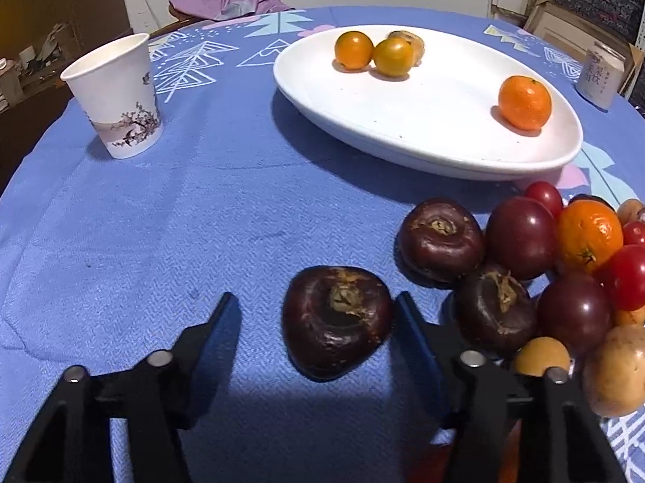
the dark fruit width across = 1.6 inches
the blue cloth or the white plate farther away = The white plate
